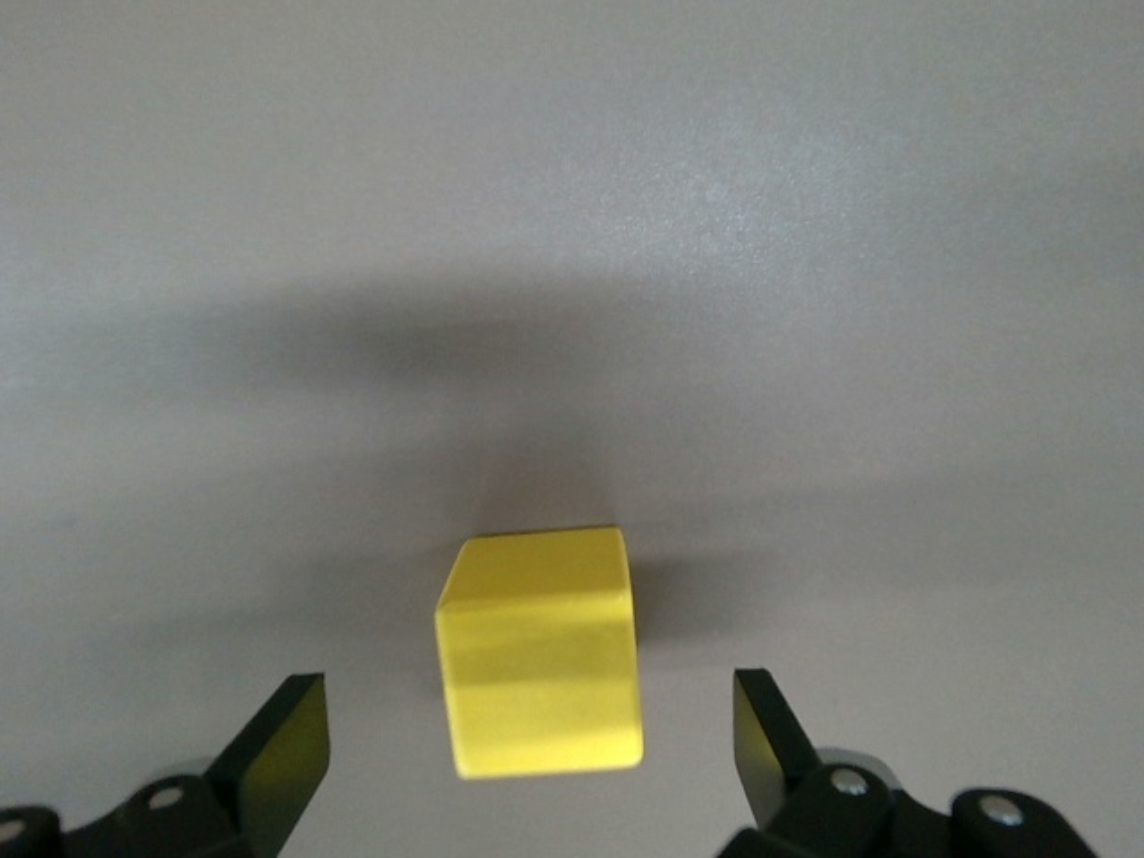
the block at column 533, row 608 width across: 1.9 inches
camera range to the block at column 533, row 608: 6.7 inches
